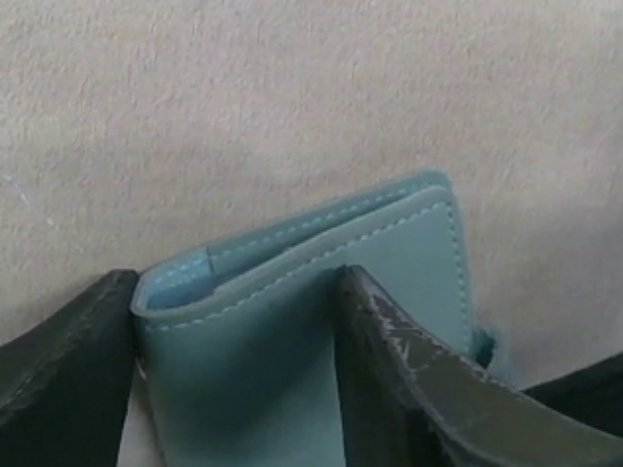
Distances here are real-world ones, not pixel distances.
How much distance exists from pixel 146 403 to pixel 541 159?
10.2cm

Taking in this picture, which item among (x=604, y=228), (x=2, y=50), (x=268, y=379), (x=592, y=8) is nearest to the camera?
(x=2, y=50)

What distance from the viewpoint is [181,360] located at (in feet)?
0.45

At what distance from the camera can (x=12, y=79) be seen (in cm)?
12.5

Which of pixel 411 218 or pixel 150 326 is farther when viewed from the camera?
pixel 411 218

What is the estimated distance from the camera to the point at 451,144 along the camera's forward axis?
0.17m

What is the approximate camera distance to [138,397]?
0.494ft

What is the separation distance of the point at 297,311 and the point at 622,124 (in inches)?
3.74

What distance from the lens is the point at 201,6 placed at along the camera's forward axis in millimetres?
135

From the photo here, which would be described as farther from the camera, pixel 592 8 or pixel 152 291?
pixel 592 8

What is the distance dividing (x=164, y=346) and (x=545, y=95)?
0.10 m

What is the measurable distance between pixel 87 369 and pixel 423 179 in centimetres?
8.6

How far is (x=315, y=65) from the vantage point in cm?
14.8

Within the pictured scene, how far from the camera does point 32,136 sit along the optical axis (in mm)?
130

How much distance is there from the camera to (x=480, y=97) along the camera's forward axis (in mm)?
165

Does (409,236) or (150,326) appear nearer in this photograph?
(150,326)

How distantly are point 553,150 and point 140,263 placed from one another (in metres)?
0.10

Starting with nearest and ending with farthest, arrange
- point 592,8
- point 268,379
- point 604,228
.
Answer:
point 268,379 → point 592,8 → point 604,228

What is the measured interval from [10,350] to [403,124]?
92 millimetres

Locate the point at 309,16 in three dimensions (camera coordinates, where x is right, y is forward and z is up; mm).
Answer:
(0, 144, 42)

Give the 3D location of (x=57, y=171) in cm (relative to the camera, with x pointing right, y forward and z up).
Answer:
(-4.5, 13.3, 1.1)

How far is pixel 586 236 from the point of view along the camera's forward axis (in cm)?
19.0

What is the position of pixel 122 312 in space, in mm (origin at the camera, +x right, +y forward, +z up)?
(-32, 130, -13)
